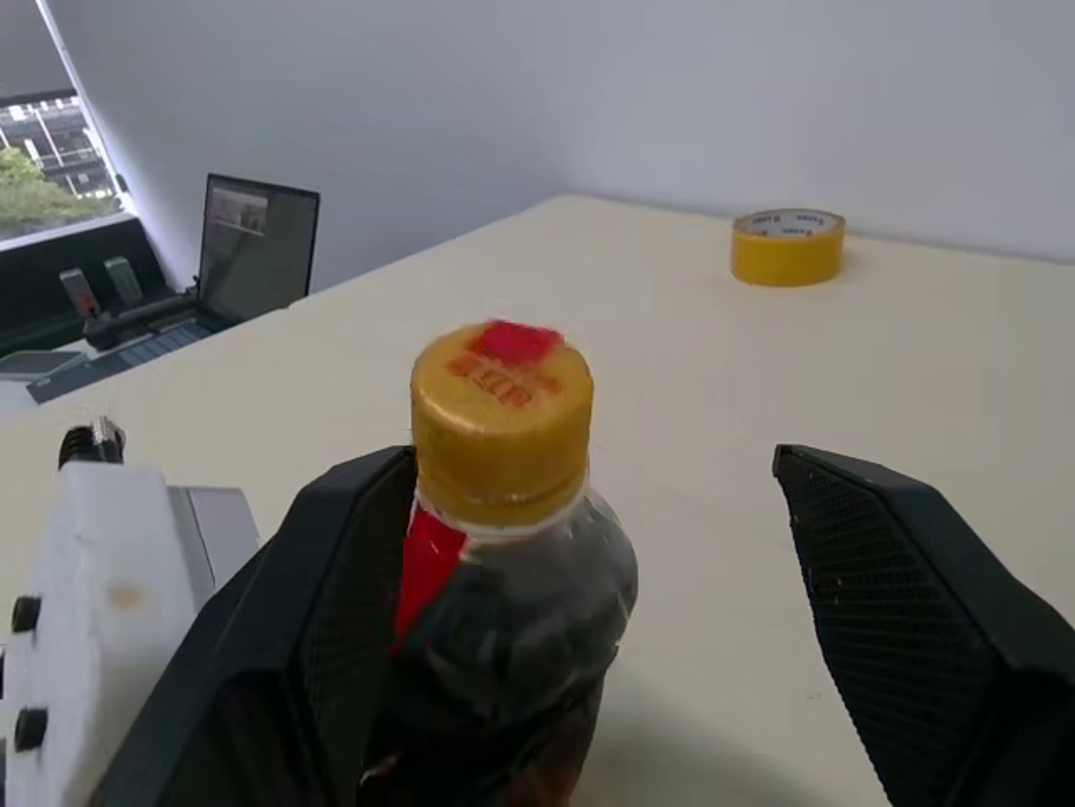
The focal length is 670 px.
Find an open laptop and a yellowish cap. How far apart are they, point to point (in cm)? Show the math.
Open laptop: pixel (254, 244), depth ≈ 92.3 cm
Yellowish cap: pixel (501, 419), depth ≈ 9.2 cm
Offset across the image ≈ 44.0 cm
Depth offset = 92.3 - 9.2 = 83.1 cm
Distance = √(offset across the image² + depth offset²) = √(44.0² + 83.1²) = 94.0 cm
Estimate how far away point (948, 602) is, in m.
0.064
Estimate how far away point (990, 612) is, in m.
0.062
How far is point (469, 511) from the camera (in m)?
0.093
